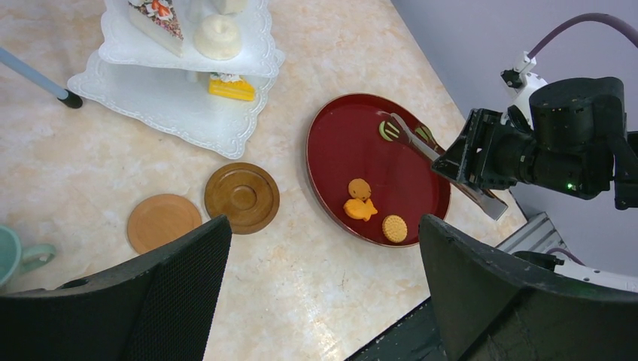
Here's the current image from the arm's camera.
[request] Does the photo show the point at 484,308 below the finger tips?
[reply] yes
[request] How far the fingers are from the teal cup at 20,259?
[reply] 0.344 m
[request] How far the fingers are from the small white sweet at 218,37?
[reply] 0.336 m
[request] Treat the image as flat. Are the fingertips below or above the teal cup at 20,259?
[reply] above
